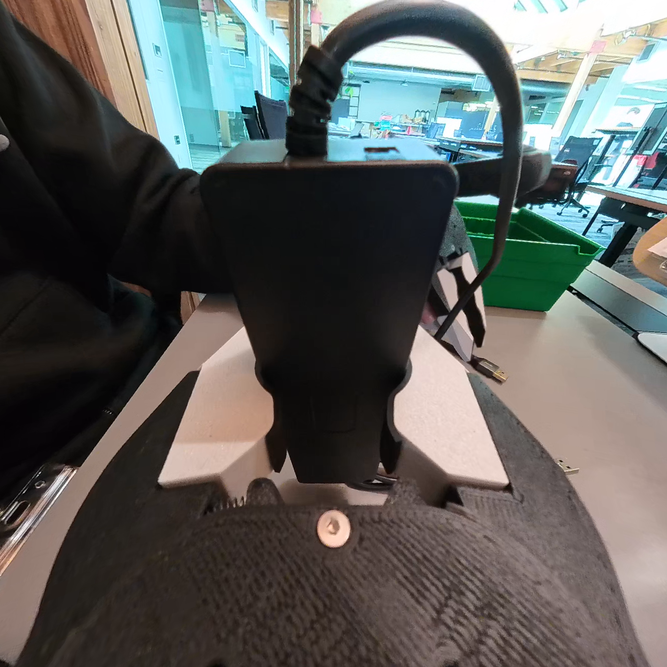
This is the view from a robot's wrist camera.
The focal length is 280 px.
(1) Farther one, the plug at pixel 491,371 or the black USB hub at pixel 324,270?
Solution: the plug
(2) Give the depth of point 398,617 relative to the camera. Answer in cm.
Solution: 4.0 cm
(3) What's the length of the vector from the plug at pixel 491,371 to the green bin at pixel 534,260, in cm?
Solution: 17.7 cm
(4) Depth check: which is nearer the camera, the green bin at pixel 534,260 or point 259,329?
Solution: point 259,329
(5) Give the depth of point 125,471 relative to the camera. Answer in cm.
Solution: 6.2 cm
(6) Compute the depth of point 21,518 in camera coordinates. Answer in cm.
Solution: 20.7 cm
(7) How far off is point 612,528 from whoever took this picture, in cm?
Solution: 18.6 cm
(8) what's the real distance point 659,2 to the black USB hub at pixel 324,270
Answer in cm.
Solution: 769.1 cm
